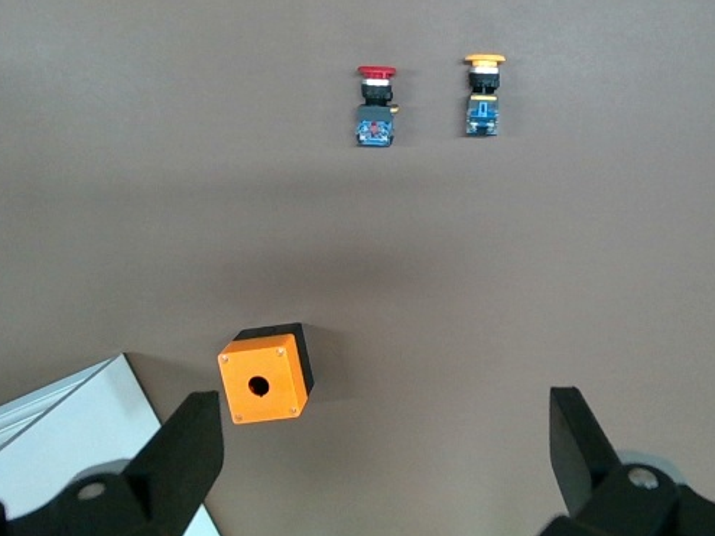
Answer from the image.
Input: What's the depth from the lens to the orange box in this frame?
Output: 55.7 cm
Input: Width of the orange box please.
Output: 9.0 cm
